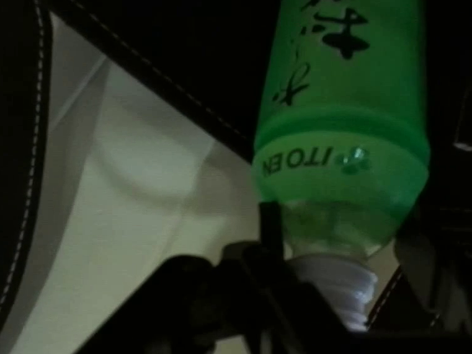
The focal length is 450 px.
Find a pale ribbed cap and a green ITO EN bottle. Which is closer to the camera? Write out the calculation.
Pale ribbed cap: pixel (341, 279), depth ≈ 13.8 cm
Green ITO EN bottle: pixel (344, 81), depth ≈ 15.9 cm
Compare the depths: 13.8 < 15.9
Closer to the camera: pale ribbed cap
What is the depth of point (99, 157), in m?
0.237
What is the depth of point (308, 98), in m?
0.160
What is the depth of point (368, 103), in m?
0.155
